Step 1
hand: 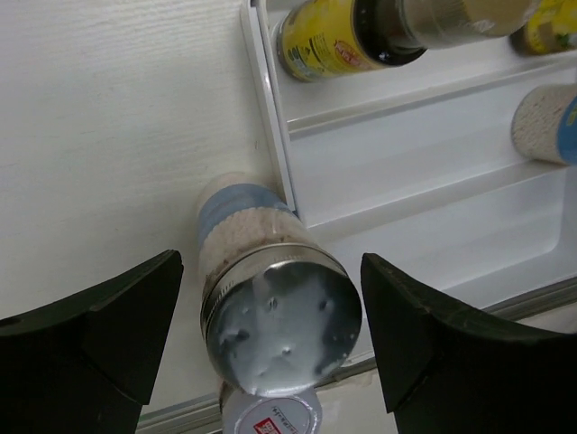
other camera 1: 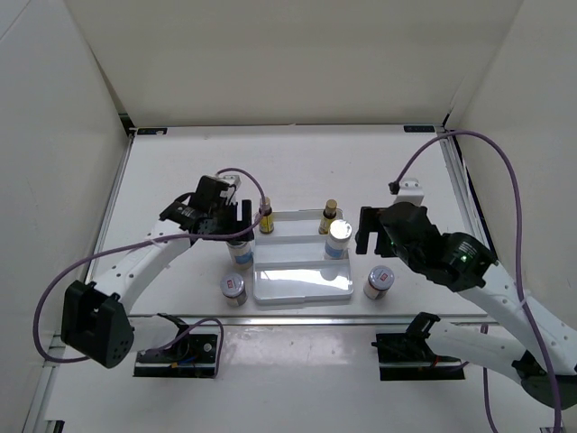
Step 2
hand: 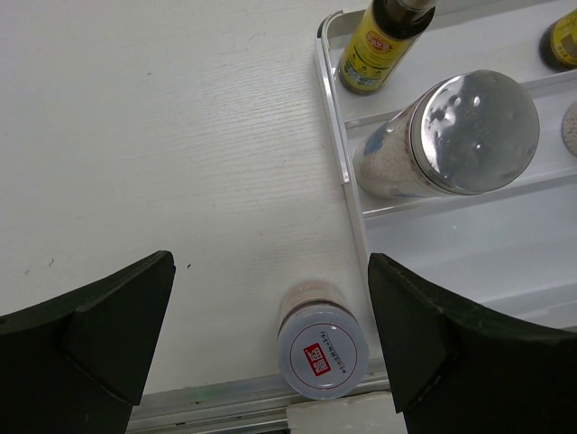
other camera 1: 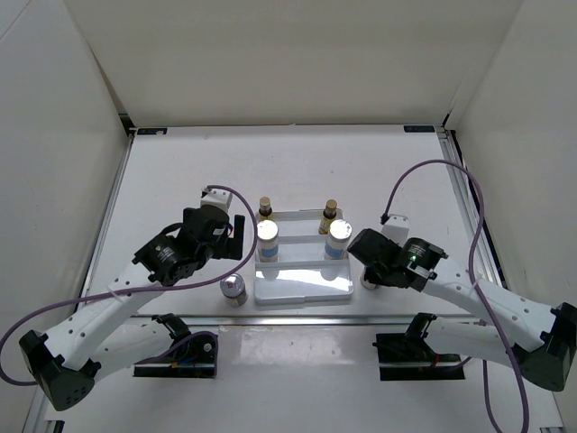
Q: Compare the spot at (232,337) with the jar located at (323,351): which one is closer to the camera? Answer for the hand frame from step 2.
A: The jar located at (323,351).
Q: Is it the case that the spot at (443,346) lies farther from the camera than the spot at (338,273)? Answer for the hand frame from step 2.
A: No.
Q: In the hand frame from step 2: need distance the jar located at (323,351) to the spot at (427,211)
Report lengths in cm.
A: 16.4 cm.
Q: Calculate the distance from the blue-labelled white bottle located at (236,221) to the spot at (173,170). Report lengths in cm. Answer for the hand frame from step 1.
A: 10.5 cm.
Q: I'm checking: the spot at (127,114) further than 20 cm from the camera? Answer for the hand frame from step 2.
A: Yes.
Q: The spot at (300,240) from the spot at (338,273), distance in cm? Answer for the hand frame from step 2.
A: 4.6 cm.
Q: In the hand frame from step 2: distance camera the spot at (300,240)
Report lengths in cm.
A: 32.5 cm.
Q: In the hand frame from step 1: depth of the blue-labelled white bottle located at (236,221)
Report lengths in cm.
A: 15.7 cm.
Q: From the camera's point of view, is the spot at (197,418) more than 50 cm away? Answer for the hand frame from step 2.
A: No.
